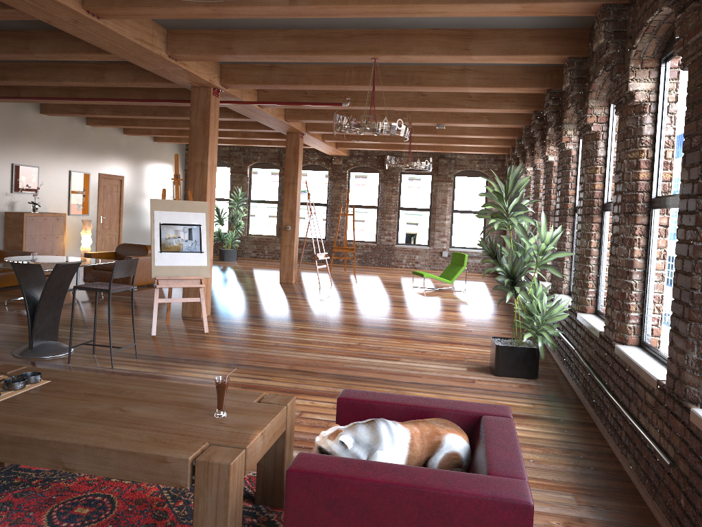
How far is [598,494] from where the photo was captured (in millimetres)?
3453

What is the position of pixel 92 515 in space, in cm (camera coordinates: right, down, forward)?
(-123, 133, 289)

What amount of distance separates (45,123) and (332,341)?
8.30 m

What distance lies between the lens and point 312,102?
340 inches

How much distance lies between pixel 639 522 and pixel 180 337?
5.10m

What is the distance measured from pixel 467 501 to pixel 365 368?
12.9ft

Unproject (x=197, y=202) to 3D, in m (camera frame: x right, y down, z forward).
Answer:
(-1.89, -0.41, 7.49)

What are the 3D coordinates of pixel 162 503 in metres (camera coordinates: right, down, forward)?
(-0.95, 1.35, 3.05)

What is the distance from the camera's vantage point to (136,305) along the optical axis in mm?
8951

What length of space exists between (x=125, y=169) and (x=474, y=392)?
39.3ft

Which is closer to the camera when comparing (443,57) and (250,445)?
(250,445)

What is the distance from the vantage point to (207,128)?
26.5 feet

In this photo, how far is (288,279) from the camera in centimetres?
1249

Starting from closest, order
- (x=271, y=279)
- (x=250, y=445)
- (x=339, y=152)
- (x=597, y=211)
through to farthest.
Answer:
(x=250, y=445) → (x=597, y=211) → (x=271, y=279) → (x=339, y=152)

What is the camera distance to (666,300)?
12.6 feet

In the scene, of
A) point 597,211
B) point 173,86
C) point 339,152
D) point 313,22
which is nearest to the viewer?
point 597,211

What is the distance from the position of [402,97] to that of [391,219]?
26.4 ft

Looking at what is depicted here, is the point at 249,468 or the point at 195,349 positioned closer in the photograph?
the point at 249,468

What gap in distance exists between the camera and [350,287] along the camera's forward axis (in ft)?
40.4

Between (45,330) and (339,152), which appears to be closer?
(45,330)

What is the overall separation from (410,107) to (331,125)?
137 inches

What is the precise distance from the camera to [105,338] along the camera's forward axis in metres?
6.68

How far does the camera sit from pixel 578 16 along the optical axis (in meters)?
5.47
